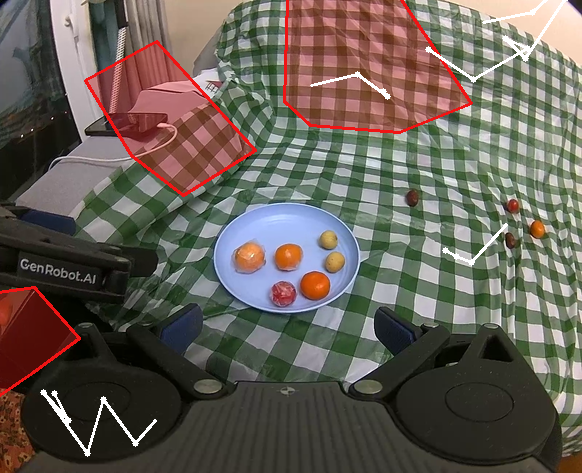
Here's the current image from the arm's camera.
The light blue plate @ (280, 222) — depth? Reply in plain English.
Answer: Roughly 43.3 cm.
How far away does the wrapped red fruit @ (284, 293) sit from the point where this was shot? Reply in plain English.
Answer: That's 31.8 cm.
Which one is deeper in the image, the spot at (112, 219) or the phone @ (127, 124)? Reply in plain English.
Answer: The phone @ (127, 124) sits farther back.
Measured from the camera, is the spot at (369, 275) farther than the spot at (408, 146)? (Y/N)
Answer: N
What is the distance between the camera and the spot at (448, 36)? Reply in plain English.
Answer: That's 43.5 cm.
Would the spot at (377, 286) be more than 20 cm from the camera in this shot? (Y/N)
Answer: Y
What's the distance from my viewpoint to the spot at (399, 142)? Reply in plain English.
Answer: Looks like 58.8 cm.
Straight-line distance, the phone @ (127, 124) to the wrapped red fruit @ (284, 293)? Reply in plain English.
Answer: Around 38.2 cm, point to point.
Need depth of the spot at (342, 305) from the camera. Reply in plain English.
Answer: Somewhere near 33.6 cm.
